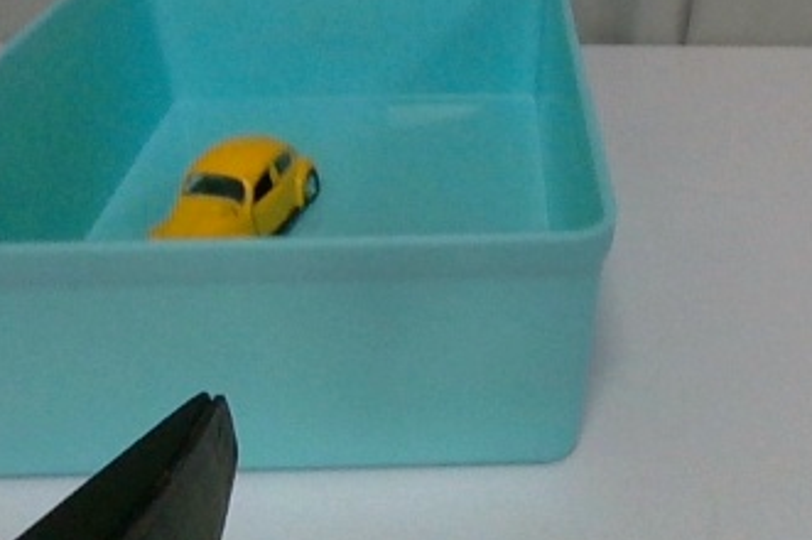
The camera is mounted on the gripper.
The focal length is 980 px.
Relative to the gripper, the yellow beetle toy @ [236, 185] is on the left.
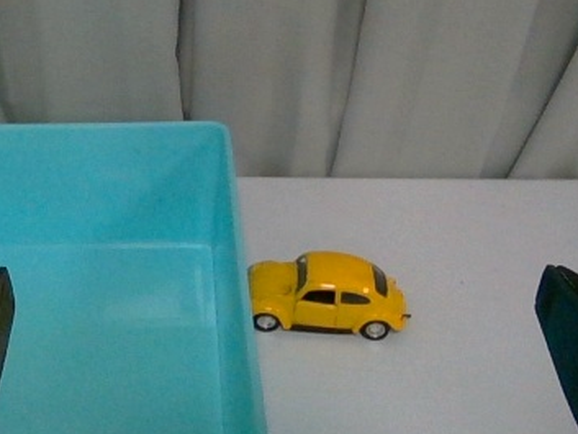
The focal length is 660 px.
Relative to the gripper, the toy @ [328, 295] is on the right.
